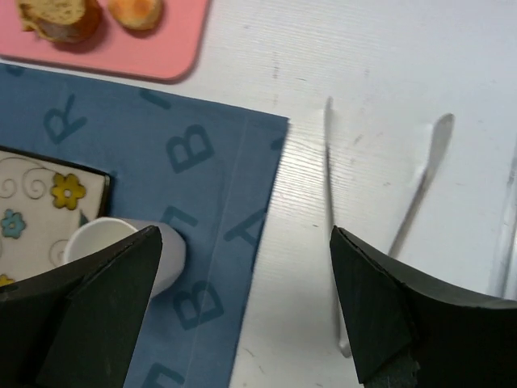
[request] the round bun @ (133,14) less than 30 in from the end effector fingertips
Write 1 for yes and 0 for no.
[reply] 1
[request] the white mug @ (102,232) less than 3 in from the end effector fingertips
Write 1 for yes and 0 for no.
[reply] 0
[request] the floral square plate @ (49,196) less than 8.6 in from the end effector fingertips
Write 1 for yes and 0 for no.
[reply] 0
